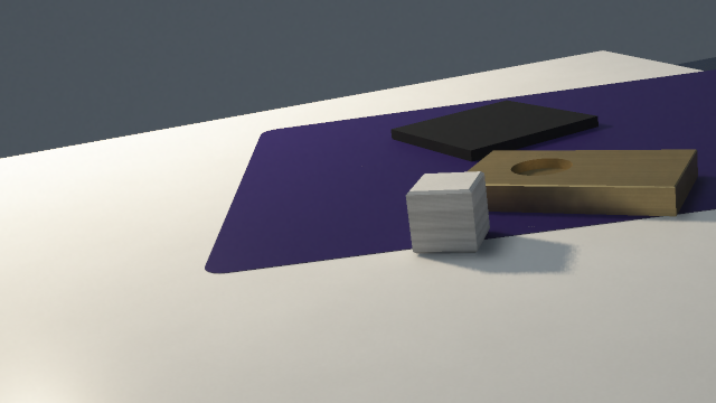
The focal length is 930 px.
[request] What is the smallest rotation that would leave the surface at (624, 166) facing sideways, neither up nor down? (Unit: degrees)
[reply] 90 degrees
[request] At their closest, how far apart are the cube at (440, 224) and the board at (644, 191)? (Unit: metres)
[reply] 0.023 m
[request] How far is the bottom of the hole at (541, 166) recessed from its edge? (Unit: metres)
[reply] 0.005 m
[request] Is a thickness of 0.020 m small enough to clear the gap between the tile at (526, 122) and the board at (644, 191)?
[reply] yes
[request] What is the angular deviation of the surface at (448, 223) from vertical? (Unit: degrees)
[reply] 0 degrees
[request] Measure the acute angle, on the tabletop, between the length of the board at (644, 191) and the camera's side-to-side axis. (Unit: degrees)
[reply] 28 degrees
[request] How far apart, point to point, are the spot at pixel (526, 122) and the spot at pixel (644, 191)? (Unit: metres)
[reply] 0.162 m
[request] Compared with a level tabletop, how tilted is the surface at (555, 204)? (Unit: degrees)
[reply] 90 degrees
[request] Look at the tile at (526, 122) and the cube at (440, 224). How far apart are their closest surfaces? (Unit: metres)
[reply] 0.105 m
